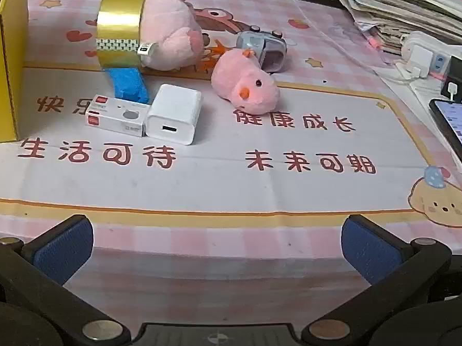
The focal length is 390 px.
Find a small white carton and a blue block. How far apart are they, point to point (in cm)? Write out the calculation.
Small white carton: at (118, 116), depth ≈ 33.6 cm
Blue block: at (128, 85), depth ≈ 36.0 cm
Gap across the image ≈ 3.0 cm
Depth gap = 36.0 − 33.6 = 2.4 cm
Straight-line distance = √(gap across the image² + depth gap²) = √(3.0² + 2.4²) = 3.8 cm
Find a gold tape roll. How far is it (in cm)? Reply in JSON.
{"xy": [121, 31], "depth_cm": 35.2}
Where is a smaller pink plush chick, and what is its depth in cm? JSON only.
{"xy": [244, 82], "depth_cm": 37.9}
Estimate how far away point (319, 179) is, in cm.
34.0
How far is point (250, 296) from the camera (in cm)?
28.1
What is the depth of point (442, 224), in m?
0.32
